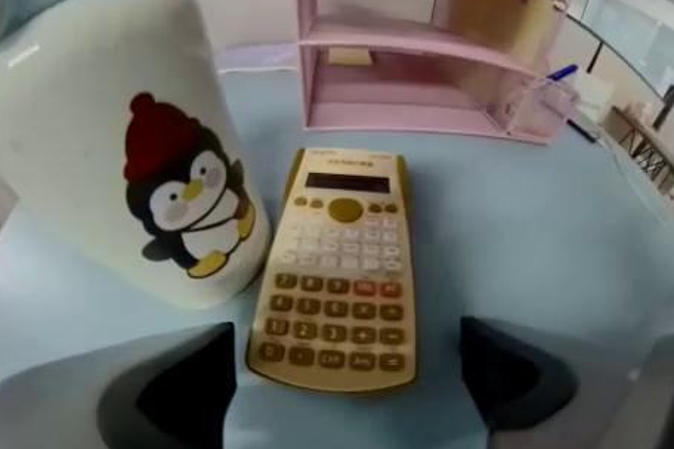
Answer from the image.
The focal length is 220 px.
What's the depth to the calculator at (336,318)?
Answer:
86 mm
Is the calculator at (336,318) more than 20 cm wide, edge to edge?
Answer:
no
